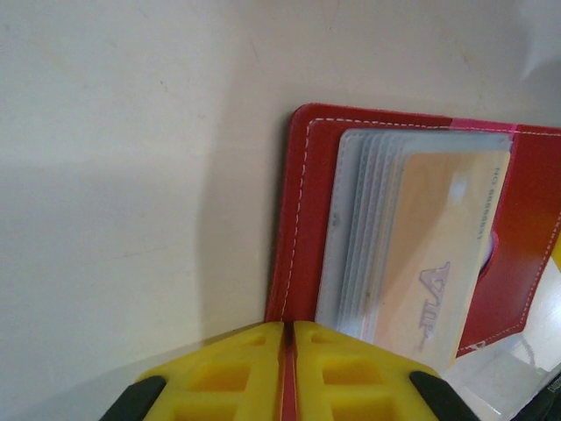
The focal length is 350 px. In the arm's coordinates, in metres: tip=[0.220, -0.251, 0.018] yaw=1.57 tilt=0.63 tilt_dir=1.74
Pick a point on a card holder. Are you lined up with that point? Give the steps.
Card holder: at (302, 218)
Going straight down, the gripper lands at: (279, 331)
Error right in the image ≈ 0.005 m
Error up in the image ≈ 0.034 m
Image right, in the arm's axes = (cos(yaw), sin(yaw)) = (cos(1.57), sin(1.57)) = (0.001, 1.000)
Image up, in the arm's axes = (-sin(yaw), cos(yaw)) = (-1.000, 0.001)
Move = error right × image right + error up × image up = 0.005 × (0.001, 1.000) + 0.034 × (-1.000, 0.001) = (-0.034, 0.005) m
New position = tip + move = (0.220, -0.251) + (-0.034, 0.005) = (0.186, -0.246) m
Length of the move = √((-0.034)² + 0.005²) = 0.034 m
Lined up (within 0.02 m)? 0.034 ≥ 0.02, so no
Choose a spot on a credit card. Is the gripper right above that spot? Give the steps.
Credit card: at (438, 254)
Going straight down, the gripper lands at: (279, 331)
Error right in the image ≈ 0.049 m
Error up in the image ≈ 0.015 m
Image right, in the arm's axes = (cos(yaw), sin(yaw)) = (cos(1.57), sin(1.57)) = (0.001, 1.000)
Image up, in the arm's axes = (-sin(yaw), cos(yaw)) = (-1.000, 0.001)
Move = error right × image right + error up × image up = 0.049 × (0.001, 1.000) + 0.015 × (-1.000, 0.001) = (-0.015, 0.049) m
New position = tip + move = (0.220, -0.251) + (-0.015, 0.049) = (0.205, -0.202) m
Length of the move = √((-0.015)² + 0.049²) = 0.051 m
Lined up (within 0.02 m)? 0.051 ≥ 0.02, so no
